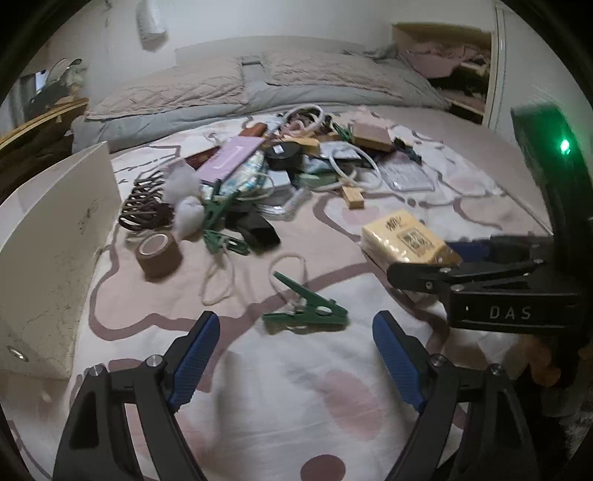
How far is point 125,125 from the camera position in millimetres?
566

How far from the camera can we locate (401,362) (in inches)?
3.05

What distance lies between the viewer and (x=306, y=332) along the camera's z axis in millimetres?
136

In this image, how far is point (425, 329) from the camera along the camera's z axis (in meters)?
0.12

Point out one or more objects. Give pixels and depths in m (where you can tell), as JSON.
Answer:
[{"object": "brown tape roll", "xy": [159, 254], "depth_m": 0.170}, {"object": "green clothespin", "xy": [308, 309], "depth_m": 0.135}, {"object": "white shoe box", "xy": [52, 237]}]

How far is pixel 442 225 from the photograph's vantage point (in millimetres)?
210

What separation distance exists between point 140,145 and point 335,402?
92.2cm

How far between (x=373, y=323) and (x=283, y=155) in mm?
225

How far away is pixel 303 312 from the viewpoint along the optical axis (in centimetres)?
13.6

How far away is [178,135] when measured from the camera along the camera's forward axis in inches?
18.40

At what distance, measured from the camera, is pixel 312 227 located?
0.706ft

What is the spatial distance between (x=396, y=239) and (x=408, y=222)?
25mm

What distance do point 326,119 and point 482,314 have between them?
373 millimetres

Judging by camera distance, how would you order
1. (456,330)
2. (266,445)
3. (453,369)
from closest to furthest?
(453,369) < (266,445) < (456,330)

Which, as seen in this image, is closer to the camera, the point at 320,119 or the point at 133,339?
the point at 133,339

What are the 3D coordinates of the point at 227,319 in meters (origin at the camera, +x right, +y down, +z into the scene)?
(-0.045, 0.044, 0.146)

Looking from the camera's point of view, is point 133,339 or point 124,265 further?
point 124,265

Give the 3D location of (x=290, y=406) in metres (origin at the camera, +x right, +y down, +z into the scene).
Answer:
(-0.002, 0.083, 0.104)
